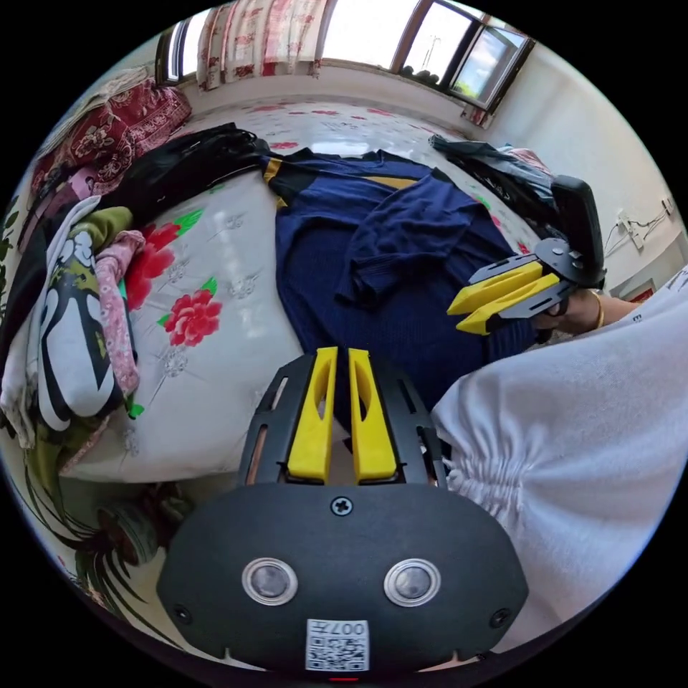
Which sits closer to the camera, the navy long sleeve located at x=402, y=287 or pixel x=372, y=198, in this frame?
The navy long sleeve located at x=402, y=287 is nearer the lens.
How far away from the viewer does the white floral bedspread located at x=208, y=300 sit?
Maybe 0.198 m.
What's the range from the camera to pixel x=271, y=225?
0.246 m from the camera.
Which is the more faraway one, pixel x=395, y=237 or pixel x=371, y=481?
That's pixel x=395, y=237.
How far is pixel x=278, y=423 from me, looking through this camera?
It's roughly 0.074 m from the lens.
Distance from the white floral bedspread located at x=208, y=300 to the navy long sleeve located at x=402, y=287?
Around 0.236 m.
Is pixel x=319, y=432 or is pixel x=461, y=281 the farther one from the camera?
It's pixel x=461, y=281.
